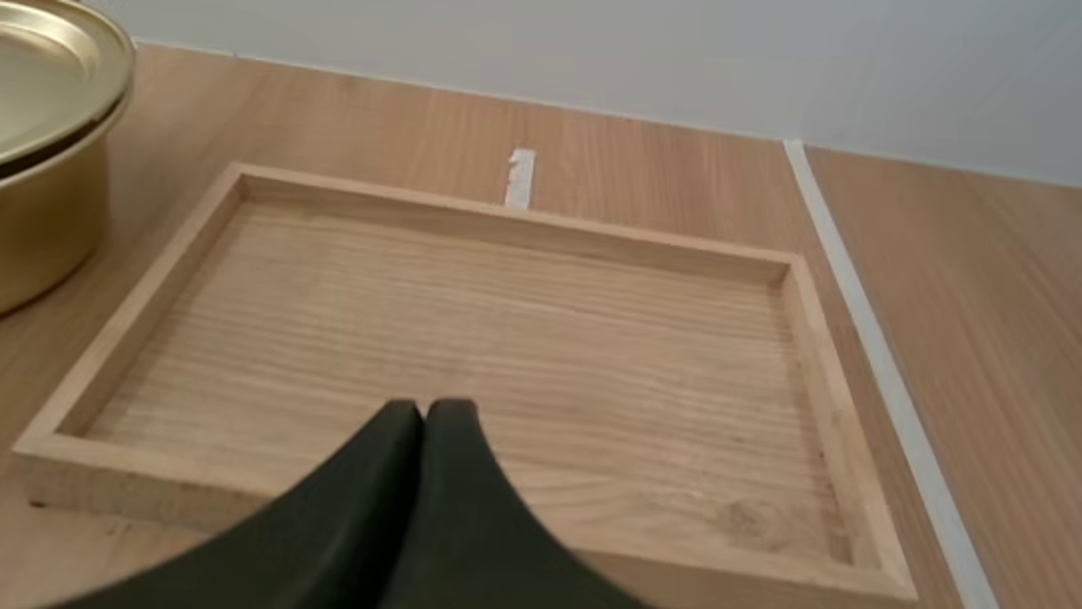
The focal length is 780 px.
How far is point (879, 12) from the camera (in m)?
0.430
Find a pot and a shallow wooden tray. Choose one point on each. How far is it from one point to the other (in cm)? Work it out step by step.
Pot: at (2, 82), depth ≈ 28.6 cm
Shallow wooden tray: at (655, 378), depth ≈ 29.5 cm
Offset across the image ≈ 26.9 cm
Depth offset = 29.5 - 28.6 = 0.9 cm
Straight-line distance = sqrt(offset across the image^2 + depth offset^2) = sqrt(26.9^2 + 0.9^2) = 26.9 cm
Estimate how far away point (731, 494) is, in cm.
25.7
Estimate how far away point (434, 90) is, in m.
0.478
